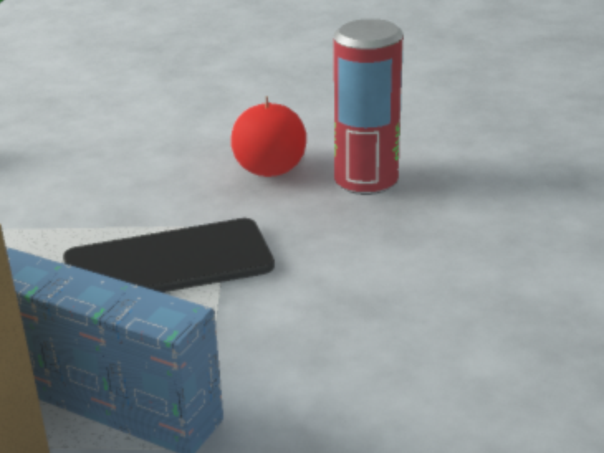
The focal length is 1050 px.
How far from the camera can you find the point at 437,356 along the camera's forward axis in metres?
0.696

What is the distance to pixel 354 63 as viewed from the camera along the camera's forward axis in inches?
32.06

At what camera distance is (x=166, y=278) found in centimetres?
76.2

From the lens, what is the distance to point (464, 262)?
790 millimetres

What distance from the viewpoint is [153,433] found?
24.40 inches

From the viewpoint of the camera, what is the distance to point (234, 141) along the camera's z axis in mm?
887

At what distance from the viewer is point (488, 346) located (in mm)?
704

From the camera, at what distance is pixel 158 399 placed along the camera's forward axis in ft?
1.971

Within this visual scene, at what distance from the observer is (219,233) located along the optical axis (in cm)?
81.3
